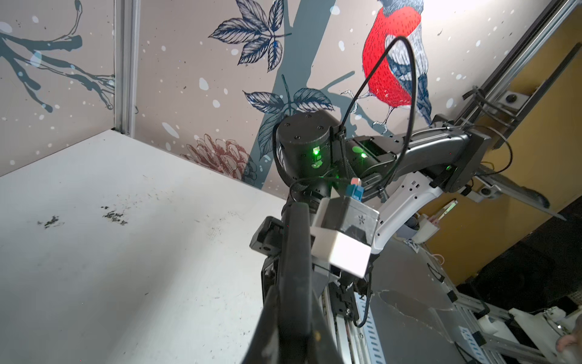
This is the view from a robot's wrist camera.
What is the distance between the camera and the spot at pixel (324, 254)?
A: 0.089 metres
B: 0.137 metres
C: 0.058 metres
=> B
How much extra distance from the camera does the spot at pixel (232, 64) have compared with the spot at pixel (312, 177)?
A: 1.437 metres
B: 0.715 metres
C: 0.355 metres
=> C
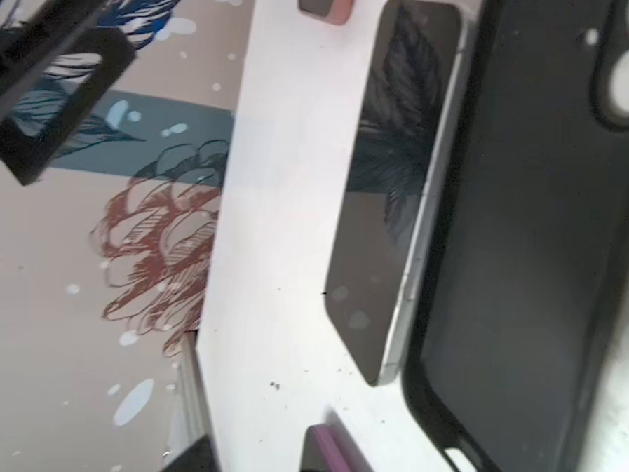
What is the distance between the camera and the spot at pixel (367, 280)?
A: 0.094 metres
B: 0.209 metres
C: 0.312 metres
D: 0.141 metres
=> B
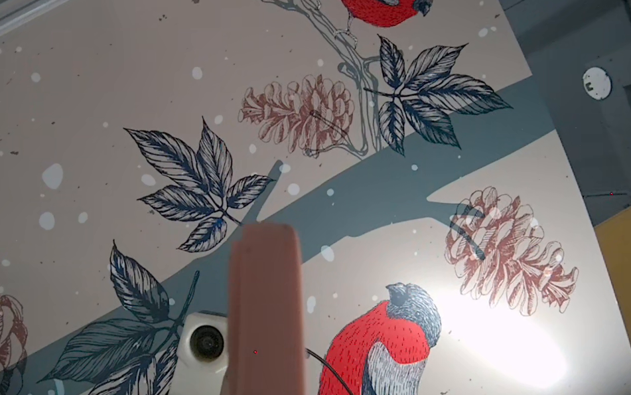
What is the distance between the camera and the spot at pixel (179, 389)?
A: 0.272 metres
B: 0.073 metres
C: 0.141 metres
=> A
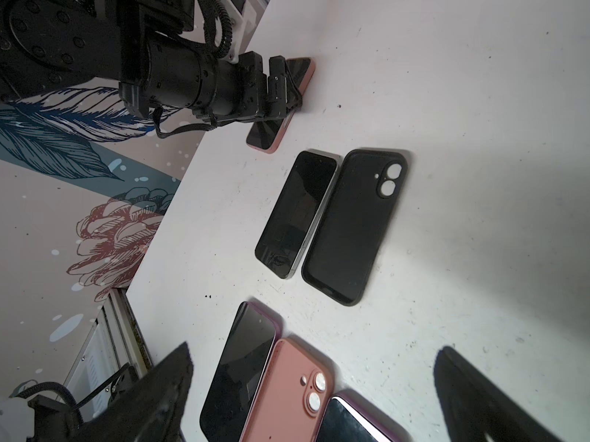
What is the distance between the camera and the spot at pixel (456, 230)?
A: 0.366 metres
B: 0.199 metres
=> B
